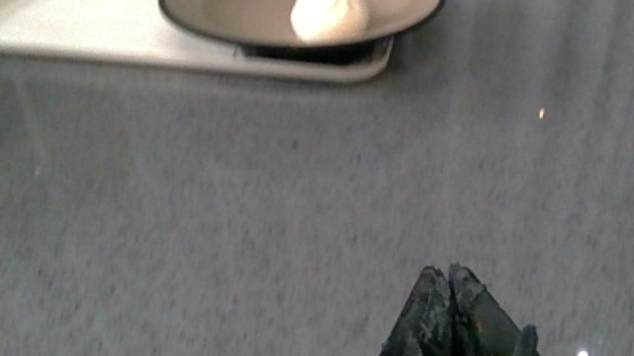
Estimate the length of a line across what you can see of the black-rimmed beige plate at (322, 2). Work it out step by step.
Physical size ~ 21.3 cm
Edges: (160, 2), (441, 2)
Size in the image = 441 - 160 = 281 px
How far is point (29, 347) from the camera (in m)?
0.270
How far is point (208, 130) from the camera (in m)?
0.414
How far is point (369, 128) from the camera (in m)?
0.421
